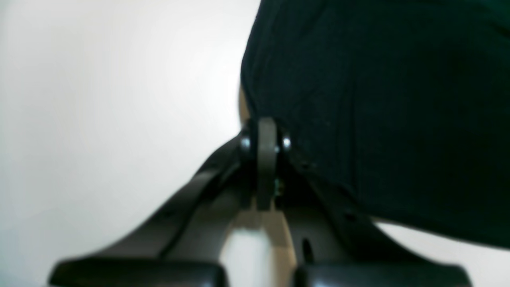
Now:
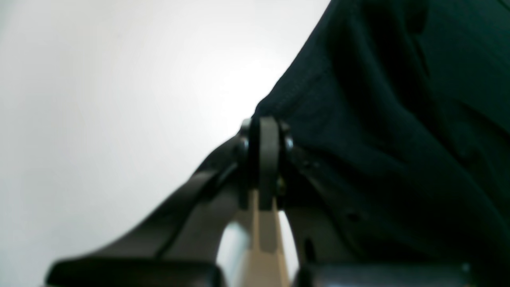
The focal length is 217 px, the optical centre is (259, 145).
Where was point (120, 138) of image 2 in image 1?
[122, 57]
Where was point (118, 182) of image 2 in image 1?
[130, 90]
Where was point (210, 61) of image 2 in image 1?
out of view
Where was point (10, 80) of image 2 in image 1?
[25, 33]
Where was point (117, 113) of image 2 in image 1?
[115, 39]
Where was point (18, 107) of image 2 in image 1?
[37, 53]
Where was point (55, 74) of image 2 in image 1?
[58, 21]
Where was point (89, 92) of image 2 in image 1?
[88, 28]
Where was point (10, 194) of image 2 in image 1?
[50, 116]
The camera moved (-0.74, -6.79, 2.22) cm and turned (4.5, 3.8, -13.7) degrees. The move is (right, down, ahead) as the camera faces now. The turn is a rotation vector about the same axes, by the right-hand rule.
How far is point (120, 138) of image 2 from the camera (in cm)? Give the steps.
Same point in image 1: (122, 57)
Lens distortion: small
Without the rotation = (122, 57) rotated by (-4.5, -3.8, 13.7) degrees = (130, 42)
Shift in y = 42 - 138 = -96 px
Pixels from centre = 42 - 145 = -103 px
Depth = (focal length · move down - pixels from centre · move ahead) / shift = (217 · (-6.79) - (-103) · 2.22) / (-96) = (-1473.43 - (-228.66)) / (-96) = -1244.77 / (-96) = 13.0 cm
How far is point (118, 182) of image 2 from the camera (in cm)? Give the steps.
Same point in image 1: (130, 90)
Lens distortion: small
Without the rotation = (130, 90) rotated by (-4.5, -3.8, 13.7) degrees = (128, 75)
Shift in y = 75 - 182 = -107 px
Pixels from centre = 75 - 145 = -70 px
Depth = (focal length · move down - pixels from centre · move ahead) / shift = (217 · (-6.79) - (-70) · 2.22) / (-107) = (-1473.43 - (-155.4)) / (-107) = -1318.03 / (-107) = 12.3 cm
